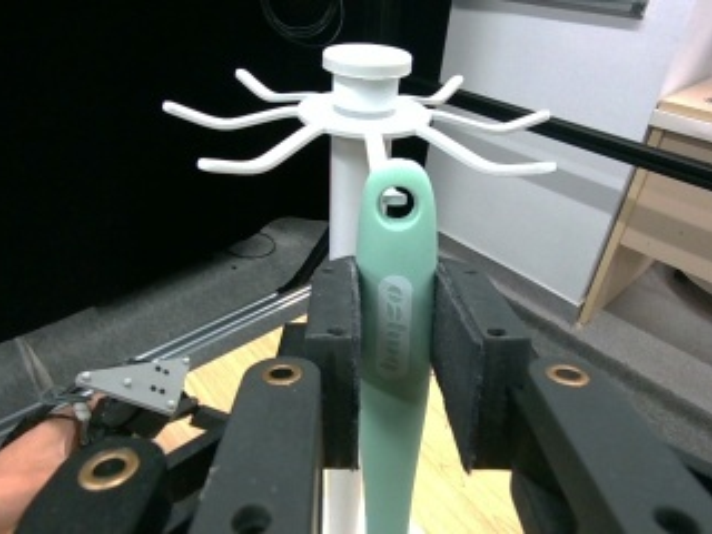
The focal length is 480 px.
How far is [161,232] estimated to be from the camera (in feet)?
5.153

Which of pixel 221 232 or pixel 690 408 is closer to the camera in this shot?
pixel 690 408

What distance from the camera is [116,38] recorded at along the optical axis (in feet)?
3.933

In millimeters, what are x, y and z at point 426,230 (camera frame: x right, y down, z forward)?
(14, -7, 97)

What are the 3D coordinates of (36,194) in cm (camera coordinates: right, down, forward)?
(-84.3, -19.1, 125.8)

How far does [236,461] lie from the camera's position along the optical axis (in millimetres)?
54

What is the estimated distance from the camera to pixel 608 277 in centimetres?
155.0

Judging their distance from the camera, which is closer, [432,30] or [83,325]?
[432,30]

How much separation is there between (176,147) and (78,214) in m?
0.339

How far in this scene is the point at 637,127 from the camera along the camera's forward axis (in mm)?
1256

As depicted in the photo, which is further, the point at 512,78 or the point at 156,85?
the point at 512,78

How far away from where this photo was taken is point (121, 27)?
1.196m

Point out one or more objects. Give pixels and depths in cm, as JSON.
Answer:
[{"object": "hooks", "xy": [361, 123], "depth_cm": 13.4}]

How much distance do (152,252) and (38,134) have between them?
1.643 feet

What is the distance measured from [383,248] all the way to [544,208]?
1.594 m

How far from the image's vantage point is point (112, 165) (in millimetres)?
1358

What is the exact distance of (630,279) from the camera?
1.790 meters

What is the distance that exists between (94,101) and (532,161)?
127.2cm
